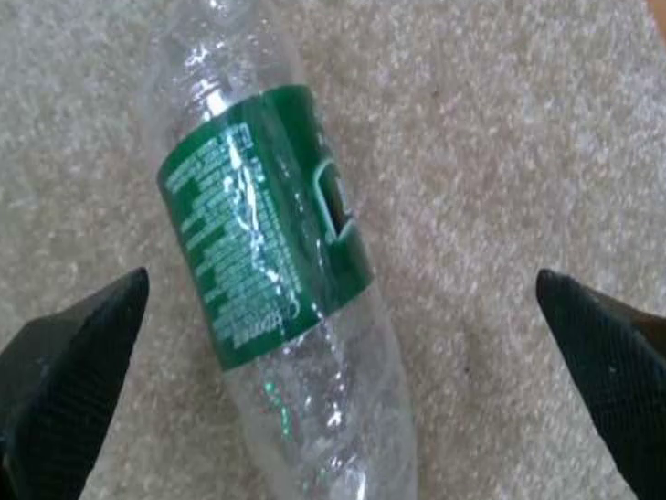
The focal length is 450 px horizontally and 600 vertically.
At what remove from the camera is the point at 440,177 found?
20.9 cm

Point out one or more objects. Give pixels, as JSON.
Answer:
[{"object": "clear plastic bottle", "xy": [286, 266]}]

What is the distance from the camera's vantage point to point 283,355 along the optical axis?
0.129m

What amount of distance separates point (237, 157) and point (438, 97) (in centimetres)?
12.0

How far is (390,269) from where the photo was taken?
19.7cm

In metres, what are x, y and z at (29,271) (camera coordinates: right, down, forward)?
(-0.115, 0.006, 0.160)

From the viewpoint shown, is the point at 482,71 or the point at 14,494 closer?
the point at 14,494

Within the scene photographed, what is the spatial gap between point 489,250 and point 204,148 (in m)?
0.140

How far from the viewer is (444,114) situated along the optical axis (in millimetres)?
213

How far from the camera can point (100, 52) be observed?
6.90 inches

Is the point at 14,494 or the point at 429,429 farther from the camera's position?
the point at 429,429

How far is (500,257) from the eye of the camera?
0.699 feet

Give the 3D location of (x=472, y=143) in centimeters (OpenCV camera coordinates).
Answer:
(6.5, -3.8, 21.5)

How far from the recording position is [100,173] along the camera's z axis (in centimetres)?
17.0

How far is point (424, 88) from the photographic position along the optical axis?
0.212 metres

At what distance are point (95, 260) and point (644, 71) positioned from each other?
281 mm

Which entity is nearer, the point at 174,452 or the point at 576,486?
the point at 174,452

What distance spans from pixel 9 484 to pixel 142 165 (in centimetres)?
12.6
